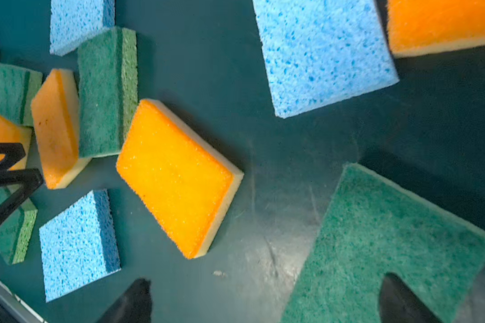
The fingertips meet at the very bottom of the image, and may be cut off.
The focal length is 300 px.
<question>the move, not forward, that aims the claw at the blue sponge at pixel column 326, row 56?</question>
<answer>That's 4.1 centimeters right and 4.2 centimeters up.</answer>
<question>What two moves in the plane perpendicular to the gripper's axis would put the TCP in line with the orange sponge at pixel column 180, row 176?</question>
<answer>Move 6.1 centimeters left and 4.8 centimeters down.</answer>
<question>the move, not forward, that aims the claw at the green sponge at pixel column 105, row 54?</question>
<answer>That's 15.2 centimeters left and 1.5 centimeters up.</answer>
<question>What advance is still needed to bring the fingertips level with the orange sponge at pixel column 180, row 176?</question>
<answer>Estimated 13.3 centimeters.</answer>
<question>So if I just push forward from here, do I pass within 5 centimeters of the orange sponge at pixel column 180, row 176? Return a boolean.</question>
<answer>False</answer>
